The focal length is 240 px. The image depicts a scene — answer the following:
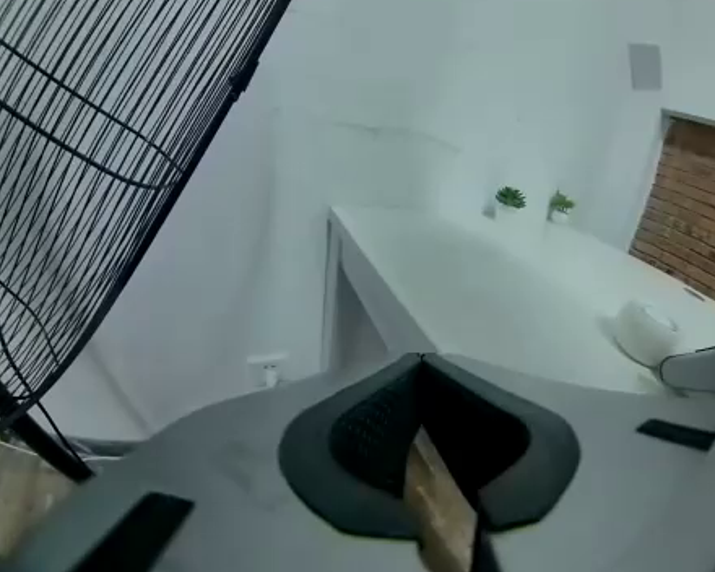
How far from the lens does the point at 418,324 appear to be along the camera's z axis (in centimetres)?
19.2

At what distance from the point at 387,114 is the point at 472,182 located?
0.248 metres

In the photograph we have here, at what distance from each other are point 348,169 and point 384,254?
18.1 cm

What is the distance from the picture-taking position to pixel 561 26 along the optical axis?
10.39 inches

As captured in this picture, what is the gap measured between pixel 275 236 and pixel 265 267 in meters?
0.058

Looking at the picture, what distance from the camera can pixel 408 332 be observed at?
21.2 centimetres

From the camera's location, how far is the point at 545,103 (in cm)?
39.0

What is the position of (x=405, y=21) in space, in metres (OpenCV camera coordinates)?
(0.052, -0.407, 0.245)

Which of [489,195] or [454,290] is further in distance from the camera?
[489,195]

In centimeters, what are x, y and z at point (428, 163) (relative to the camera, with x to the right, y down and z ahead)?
(12.7, -22.8, 40.6)

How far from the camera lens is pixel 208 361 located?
0.484 meters

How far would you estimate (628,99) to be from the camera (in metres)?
0.460

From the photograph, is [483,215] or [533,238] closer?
[533,238]

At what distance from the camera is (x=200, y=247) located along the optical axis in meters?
0.367

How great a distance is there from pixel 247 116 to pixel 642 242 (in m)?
1.584

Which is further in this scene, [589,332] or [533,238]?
[533,238]

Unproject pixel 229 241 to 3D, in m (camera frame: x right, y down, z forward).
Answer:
(-0.202, -0.064, 0.377)

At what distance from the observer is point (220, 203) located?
34.1cm

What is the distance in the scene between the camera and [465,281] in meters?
0.252

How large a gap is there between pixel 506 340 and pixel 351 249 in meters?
0.215

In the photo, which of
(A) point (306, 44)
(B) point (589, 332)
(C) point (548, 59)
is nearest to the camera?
(B) point (589, 332)

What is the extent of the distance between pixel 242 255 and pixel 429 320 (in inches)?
12.79

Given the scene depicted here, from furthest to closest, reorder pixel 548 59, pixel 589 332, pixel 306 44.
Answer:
1. pixel 548 59
2. pixel 306 44
3. pixel 589 332
